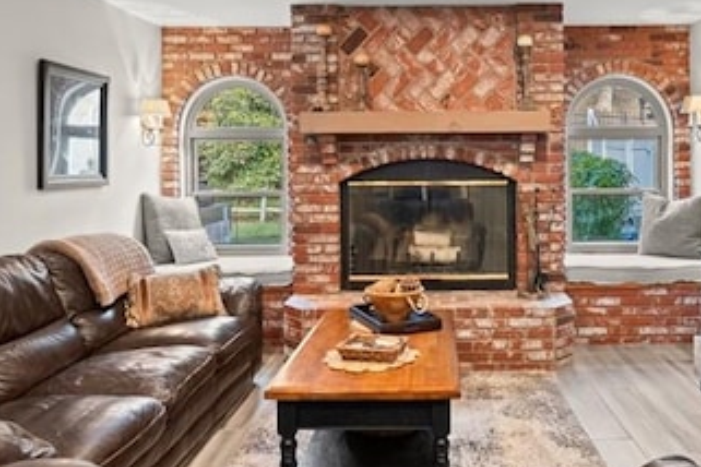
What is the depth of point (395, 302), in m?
3.129
